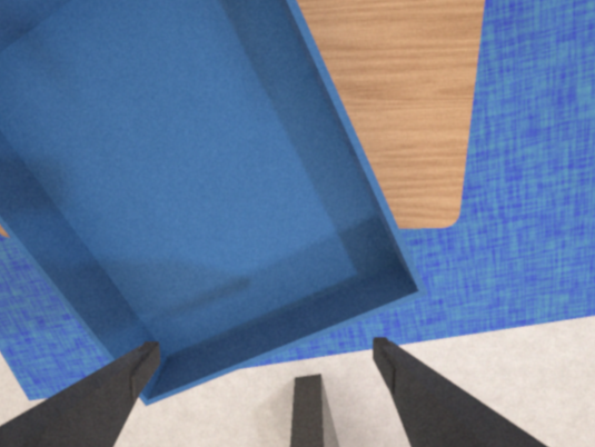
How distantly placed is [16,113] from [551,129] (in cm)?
35.1

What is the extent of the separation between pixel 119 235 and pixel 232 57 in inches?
5.91

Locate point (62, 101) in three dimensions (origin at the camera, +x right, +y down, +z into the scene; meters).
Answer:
(-0.155, -0.080, 0.200)

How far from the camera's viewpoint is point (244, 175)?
210 mm

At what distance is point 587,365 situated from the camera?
1331mm

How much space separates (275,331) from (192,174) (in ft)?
0.41

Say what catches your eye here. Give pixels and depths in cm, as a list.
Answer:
- tray [168, 155]: 20.8 cm

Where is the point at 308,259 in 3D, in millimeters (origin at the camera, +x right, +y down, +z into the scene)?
(8, 27, 227)

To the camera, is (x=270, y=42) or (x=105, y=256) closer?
(x=270, y=42)

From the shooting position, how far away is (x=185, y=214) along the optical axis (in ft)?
0.72

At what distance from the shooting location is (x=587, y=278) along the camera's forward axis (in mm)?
226

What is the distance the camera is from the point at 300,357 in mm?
258

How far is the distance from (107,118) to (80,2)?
66 mm

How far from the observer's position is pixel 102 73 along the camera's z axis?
0.19 m

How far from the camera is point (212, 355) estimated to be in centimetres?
23.5

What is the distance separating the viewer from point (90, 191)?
0.716ft
